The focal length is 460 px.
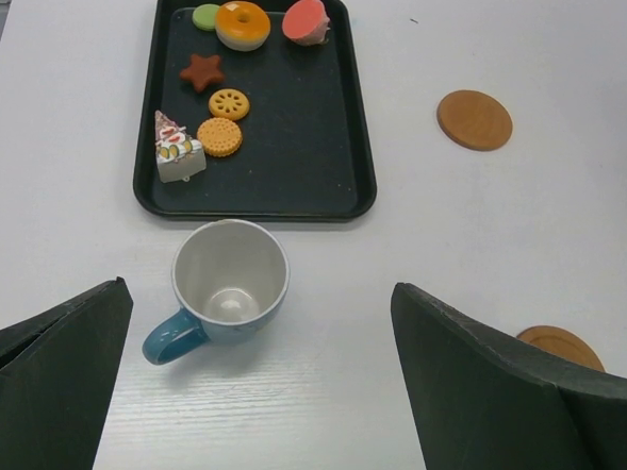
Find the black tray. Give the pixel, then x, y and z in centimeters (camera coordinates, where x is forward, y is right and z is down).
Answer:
(330, 138), at (52.2, 1.8, -10.8)

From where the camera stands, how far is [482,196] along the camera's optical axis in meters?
0.52

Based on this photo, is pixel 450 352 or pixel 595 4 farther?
pixel 595 4

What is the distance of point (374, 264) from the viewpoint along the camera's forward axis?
45.7 centimetres

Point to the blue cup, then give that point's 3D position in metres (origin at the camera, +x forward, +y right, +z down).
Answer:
[229,277], at (0.391, -0.073, 0.036)

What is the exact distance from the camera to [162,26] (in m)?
0.55

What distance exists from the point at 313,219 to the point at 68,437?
1.212ft

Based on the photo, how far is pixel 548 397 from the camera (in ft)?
0.22

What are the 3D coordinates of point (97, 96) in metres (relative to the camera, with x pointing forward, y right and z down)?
(0.501, -0.244, -0.156)

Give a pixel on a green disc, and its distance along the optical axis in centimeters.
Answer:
[205,16], 57.1 centimeters

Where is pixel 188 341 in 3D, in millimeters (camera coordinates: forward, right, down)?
(332, -92, 79)

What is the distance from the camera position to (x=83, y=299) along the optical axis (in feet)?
0.38

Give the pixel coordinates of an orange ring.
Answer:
(243, 23)

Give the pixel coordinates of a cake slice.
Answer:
(178, 151)

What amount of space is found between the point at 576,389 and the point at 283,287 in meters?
0.26

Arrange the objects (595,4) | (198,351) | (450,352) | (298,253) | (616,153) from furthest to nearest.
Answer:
(595,4) → (616,153) → (298,253) → (198,351) → (450,352)

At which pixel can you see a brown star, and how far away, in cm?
(200, 71), 52.0 cm

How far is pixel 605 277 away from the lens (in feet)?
1.61

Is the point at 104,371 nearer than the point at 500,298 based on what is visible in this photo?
Yes

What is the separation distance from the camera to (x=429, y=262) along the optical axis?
0.47 meters

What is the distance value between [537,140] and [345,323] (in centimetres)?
33.8

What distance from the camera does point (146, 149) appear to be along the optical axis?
463 millimetres

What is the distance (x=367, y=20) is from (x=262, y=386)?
49.5 centimetres
